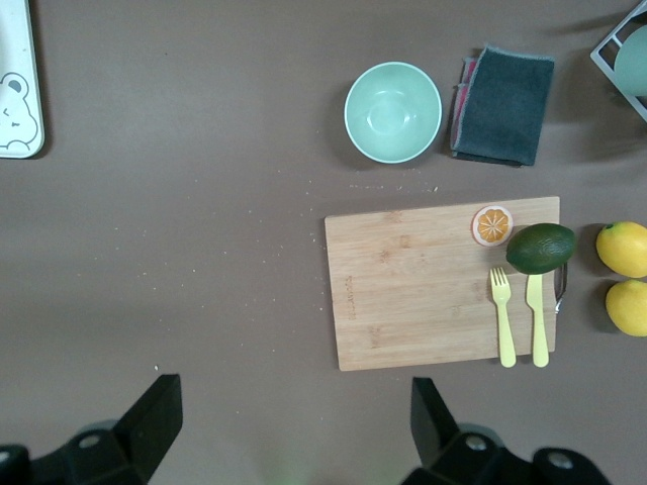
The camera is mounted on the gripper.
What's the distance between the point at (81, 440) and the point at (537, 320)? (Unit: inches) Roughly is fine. about 24 in
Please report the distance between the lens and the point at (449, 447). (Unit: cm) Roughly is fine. about 11 cm
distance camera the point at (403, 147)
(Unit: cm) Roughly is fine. about 51 cm
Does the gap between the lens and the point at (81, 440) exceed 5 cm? yes
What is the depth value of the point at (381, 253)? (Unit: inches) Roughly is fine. about 22 in
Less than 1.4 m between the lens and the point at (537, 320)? yes
